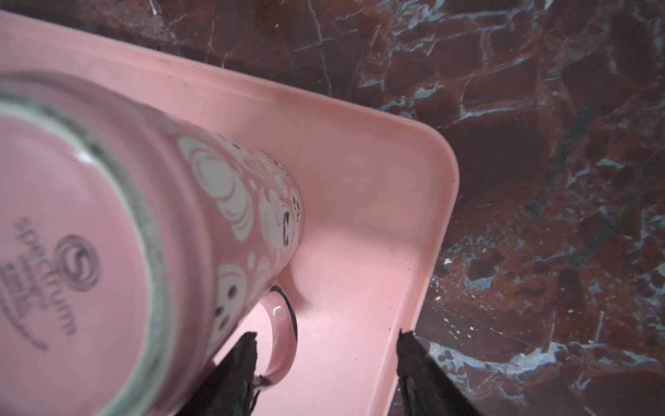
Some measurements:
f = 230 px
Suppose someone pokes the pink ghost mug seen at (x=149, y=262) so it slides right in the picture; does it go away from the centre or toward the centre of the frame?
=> Toward the centre.
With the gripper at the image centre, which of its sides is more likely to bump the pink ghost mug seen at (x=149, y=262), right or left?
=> Left.
